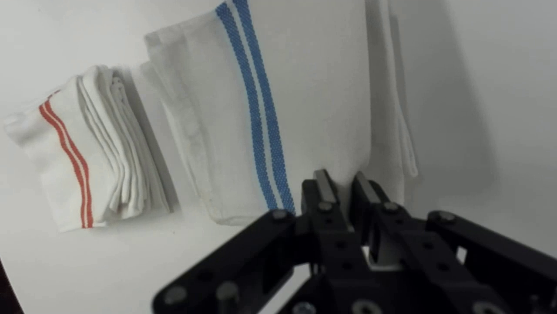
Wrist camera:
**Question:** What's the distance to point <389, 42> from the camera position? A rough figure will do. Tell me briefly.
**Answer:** The camera is 8 inches from point <389, 42>.

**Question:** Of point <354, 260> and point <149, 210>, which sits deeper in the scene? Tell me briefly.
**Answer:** Point <149, 210> is the farther one.

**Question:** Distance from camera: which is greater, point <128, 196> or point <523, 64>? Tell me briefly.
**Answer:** Point <128, 196> is farther.

